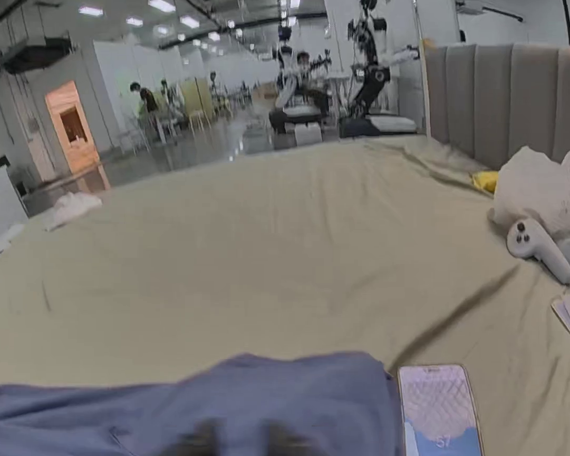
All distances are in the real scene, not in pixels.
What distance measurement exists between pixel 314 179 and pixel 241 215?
0.967 ft

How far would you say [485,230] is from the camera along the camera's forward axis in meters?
0.535

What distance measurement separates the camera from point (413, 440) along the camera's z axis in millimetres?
208

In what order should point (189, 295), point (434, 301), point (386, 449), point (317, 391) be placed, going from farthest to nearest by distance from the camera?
point (189, 295) → point (434, 301) → point (317, 391) → point (386, 449)

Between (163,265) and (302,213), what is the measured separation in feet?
1.069

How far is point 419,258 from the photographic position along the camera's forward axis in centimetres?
47.3

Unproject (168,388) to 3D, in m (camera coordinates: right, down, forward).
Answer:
(-0.126, 0.173, 0.275)

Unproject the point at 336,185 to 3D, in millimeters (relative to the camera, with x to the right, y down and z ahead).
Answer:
(145, -122, 840)

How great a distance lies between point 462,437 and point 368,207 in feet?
1.723

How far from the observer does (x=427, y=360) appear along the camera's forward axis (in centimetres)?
29.1

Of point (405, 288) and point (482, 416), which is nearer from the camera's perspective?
point (482, 416)

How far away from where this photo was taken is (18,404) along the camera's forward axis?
0.765 feet

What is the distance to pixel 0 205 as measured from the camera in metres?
1.930

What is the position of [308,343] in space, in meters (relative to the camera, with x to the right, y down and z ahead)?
(0.031, 0.136, 0.338)

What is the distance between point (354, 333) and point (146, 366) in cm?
26.7

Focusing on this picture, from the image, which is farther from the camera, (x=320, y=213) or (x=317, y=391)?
(x=320, y=213)

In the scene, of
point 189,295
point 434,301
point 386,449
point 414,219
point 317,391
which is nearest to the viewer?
point 386,449

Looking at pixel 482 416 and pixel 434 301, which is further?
pixel 434 301

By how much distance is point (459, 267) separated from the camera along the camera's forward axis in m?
0.440

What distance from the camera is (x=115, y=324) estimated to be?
40.5cm

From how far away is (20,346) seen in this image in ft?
1.209

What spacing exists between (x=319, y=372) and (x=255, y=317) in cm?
14.3

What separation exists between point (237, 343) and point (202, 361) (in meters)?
0.050
